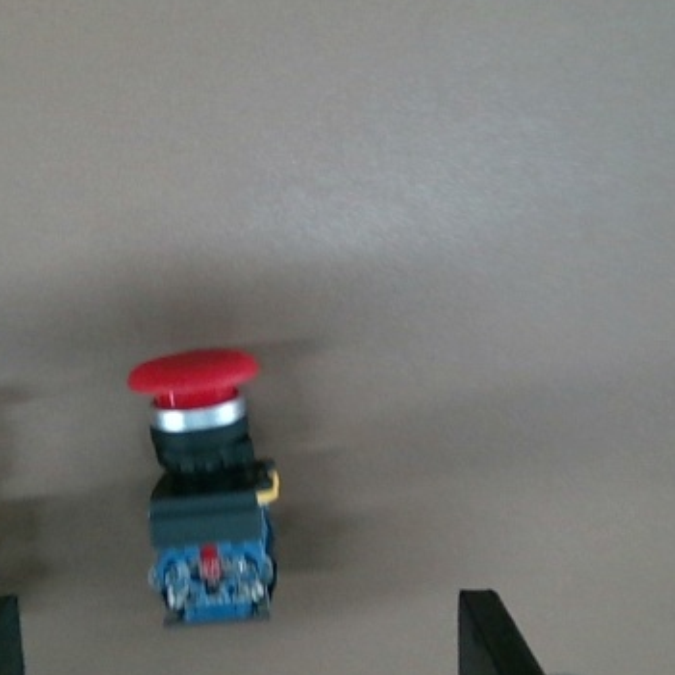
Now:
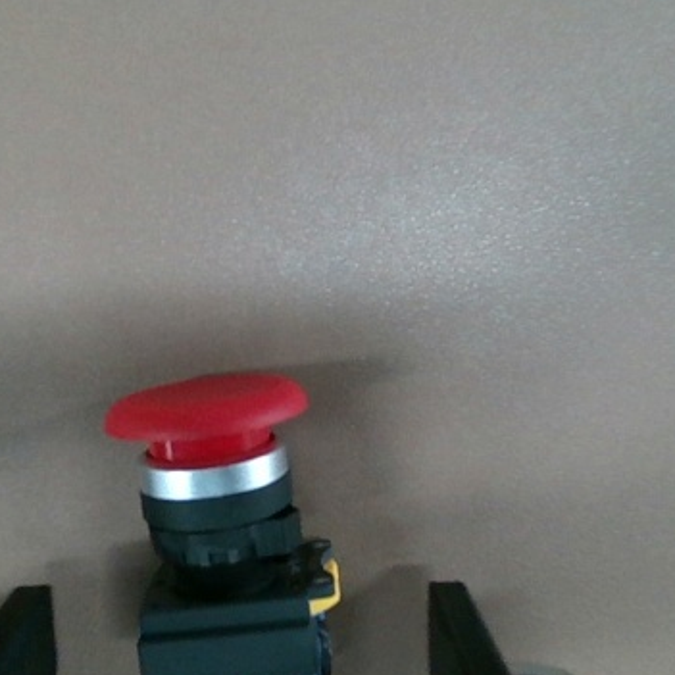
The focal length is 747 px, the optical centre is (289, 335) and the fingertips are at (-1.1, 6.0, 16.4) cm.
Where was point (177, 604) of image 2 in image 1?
[174, 495]
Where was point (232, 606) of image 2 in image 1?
[208, 496]
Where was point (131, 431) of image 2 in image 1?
[144, 386]
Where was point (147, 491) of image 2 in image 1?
[154, 425]
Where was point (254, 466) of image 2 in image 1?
[223, 411]
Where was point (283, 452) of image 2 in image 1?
[243, 402]
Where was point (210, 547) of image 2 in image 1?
[195, 460]
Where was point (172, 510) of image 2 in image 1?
[170, 438]
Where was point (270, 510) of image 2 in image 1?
[233, 438]
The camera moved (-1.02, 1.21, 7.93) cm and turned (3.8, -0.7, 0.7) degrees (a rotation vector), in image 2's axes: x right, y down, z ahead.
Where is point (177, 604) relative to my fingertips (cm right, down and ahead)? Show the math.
In image 1: (174, 495)
Lens distortion: small
Corrected for the turn = (174, 495) rotated by (-3.8, 0.7, -0.7) degrees = (184, 549)
Shift in y = 549 - 604 = -55 px
Pixels from centre = 549 - 335 = 214 px
Depth = (focal length * move down - pixels from centre * move ahead) / shift = (747 * 1.21 - 214 * 7.93) / (-55) = (903.87 - 1697.02) / (-55) = -793.15 / (-55) = 14.4 cm
Right of the camera = (x - centre x) * depth / focal length = (177 - 289) * 14.4 / 747 = -2.2 cm
Down from the camera = (y - centre y) * depth / focal length = (604 - 335) * 14.4 / 747 = 5.2 cm
Offset = (right, down, depth) - fingertips = (-2.2, 5.2, 14.4) - (-1.1, 6.0, 16.4) = (-1.1, -0.8, -2.0) cm
Would closing now pinch that exact spot? yes
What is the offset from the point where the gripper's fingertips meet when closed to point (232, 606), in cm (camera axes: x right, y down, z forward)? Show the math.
In image 1: (208, 496)
Lens distortion: small
Corrected for the turn = (208, 496) rotated by (-3.8, 0.7, -0.7) degrees = (218, 549)
Shift in y = 549 - 606 = -57 px
Pixels from centre = 549 - 335 = 214 px
Depth = (focal length * move down - pixels from centre * move ahead) / shift = (747 * 1.21 - 214 * 7.93) / (-57) = (903.87 - 1697.02) / (-57) = -793.15 / (-57) = 13.9 cm
Right of the camera = (x - centre x) * depth / focal length = (232 - 289) * 13.9 / 747 = -1.1 cm
Down from the camera = (y - centre y) * depth / focal length = (606 - 335) * 13.9 / 747 = 5.0 cm
Offset = (right, down, depth) - fingertips = (-1.1, 5.0, 13.9) - (-1.1, 6.0, 16.4) = (0.0, -1.0, -2.5) cm
Would closing now pinch that exact spot? maybe
